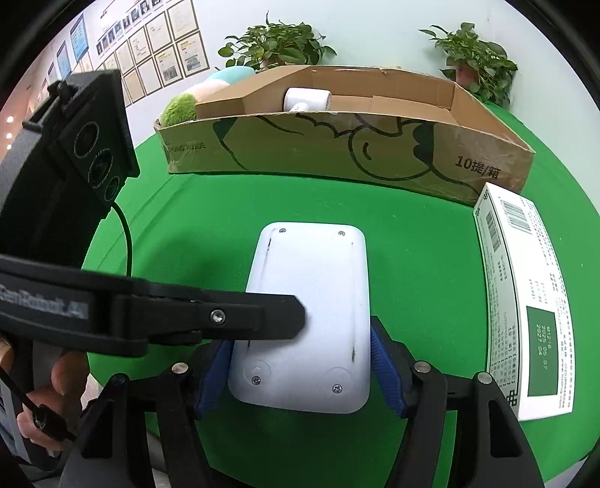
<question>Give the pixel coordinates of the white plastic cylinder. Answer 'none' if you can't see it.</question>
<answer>column 308, row 99</answer>
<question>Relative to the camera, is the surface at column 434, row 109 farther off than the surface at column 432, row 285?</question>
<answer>Yes.</answer>
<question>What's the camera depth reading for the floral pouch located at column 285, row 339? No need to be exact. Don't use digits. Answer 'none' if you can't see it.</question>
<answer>none</answer>
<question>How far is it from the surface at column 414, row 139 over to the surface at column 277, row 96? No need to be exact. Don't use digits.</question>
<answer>Eight inches.</answer>
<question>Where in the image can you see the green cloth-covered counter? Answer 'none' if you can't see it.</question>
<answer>column 188, row 225</answer>
